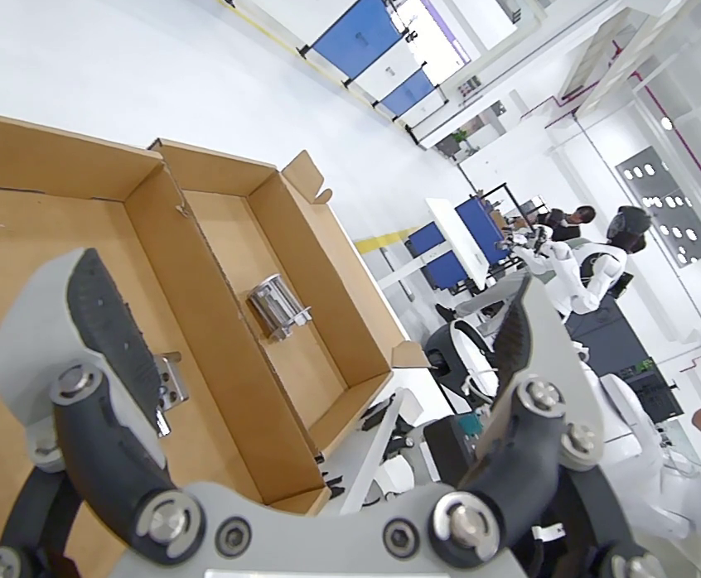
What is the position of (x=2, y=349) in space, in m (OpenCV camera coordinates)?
(-0.071, 0.013, 0.074)

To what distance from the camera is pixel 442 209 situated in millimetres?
2416

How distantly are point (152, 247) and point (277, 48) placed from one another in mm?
3804

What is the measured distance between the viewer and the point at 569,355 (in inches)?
3.89

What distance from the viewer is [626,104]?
21.414ft

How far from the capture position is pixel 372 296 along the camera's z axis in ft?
2.509

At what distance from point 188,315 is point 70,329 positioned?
11.06 inches

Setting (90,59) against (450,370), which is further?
(450,370)

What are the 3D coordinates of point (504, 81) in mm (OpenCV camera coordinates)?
(2196, -2950, 5582)

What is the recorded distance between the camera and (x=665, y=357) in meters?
6.578

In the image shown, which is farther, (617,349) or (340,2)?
(617,349)

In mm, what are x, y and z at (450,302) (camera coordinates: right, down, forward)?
(923, 123, 3796)

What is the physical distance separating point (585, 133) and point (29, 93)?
25.062 ft

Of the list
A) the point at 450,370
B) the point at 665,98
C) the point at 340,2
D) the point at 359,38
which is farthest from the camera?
the point at 665,98

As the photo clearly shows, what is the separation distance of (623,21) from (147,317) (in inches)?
326.98

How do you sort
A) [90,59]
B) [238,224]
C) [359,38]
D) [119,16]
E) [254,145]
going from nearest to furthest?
[238,224]
[90,59]
[119,16]
[254,145]
[359,38]

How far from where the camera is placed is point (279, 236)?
1.788 feet

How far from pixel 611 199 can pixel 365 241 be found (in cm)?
569.4

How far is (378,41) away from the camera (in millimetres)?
4256

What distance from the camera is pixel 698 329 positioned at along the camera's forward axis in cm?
646.1

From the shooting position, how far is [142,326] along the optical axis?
31.6cm

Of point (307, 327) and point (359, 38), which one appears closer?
point (307, 327)

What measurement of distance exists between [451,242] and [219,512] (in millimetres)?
2188
